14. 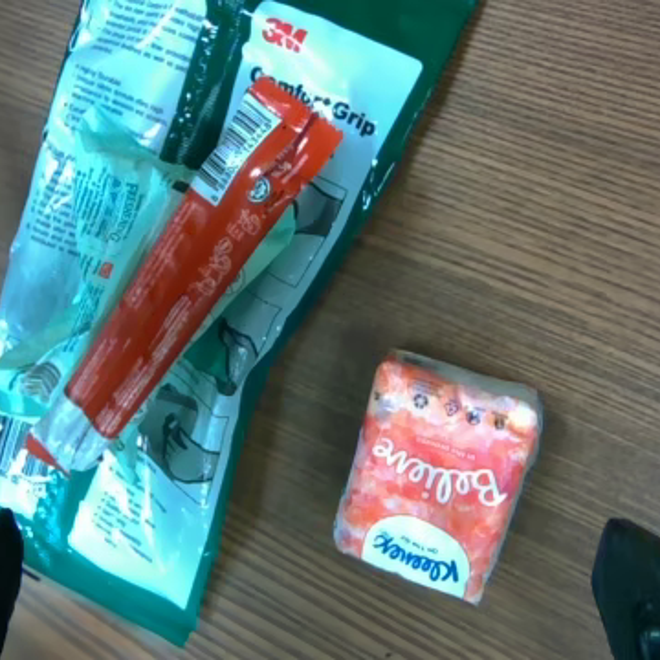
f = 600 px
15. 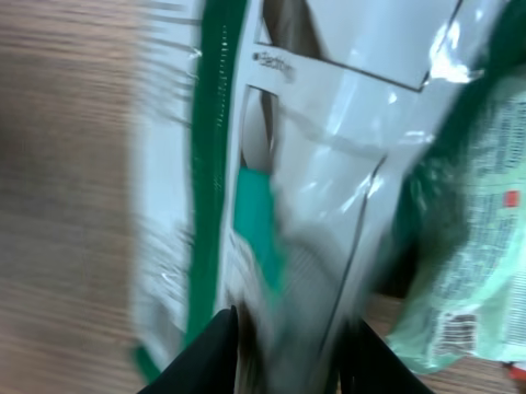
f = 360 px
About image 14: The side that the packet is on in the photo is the right.
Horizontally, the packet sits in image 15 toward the right.
